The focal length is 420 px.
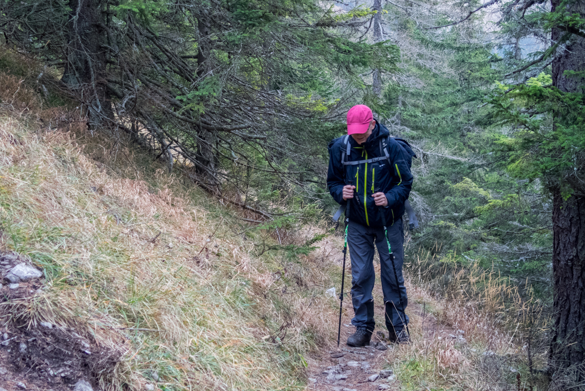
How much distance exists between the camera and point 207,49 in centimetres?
642

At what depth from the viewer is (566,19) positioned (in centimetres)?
343

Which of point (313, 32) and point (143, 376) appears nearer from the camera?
point (143, 376)

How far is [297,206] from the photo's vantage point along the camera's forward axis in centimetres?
750

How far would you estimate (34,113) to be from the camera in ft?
19.8

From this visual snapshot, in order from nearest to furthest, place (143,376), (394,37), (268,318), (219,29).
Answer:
(143,376), (268,318), (219,29), (394,37)

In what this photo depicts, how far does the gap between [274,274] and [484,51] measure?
45.7 ft

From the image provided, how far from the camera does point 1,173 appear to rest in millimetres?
3872

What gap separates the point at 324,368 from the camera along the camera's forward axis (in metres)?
4.10

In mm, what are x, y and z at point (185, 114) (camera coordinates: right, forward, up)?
(-1735, 6713, 1306)

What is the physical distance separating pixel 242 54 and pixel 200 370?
4.44m

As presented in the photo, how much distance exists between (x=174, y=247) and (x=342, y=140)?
2.15 metres

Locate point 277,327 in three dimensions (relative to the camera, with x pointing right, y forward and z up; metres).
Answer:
(-0.15, 4.20, -1.33)

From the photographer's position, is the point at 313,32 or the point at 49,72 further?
the point at 49,72

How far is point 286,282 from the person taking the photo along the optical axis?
5476 mm

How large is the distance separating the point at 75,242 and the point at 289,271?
3.17 metres

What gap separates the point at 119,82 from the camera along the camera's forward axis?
22.8 feet

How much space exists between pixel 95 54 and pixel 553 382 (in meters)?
7.57

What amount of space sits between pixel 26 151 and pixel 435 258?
13.6m

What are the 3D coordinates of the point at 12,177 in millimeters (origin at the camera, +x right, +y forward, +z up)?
(-2649, 3906, 170)

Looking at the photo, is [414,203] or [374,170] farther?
[414,203]

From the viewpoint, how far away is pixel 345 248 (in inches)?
181

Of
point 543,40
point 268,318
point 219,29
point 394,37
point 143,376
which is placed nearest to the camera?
point 143,376
